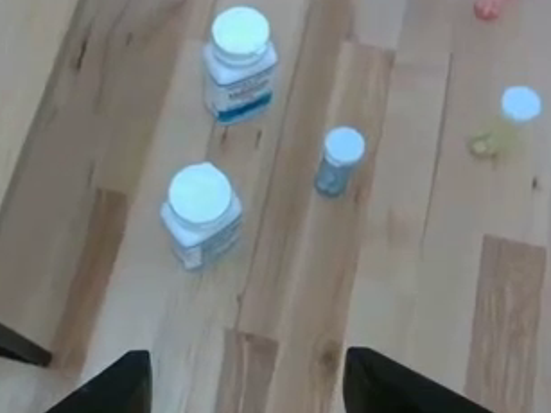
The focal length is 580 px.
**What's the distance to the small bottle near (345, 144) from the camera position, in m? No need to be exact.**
The camera is 0.39m from the small bottle near (345, 144).

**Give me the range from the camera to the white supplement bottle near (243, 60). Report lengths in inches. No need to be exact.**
16in from the camera.

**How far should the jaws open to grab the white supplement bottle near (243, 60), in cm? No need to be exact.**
roughly 5cm

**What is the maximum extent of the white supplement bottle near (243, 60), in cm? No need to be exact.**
Somewhere around 9cm.

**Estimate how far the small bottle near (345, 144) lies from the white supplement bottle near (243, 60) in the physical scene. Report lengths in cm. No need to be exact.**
Somewhere around 9cm.

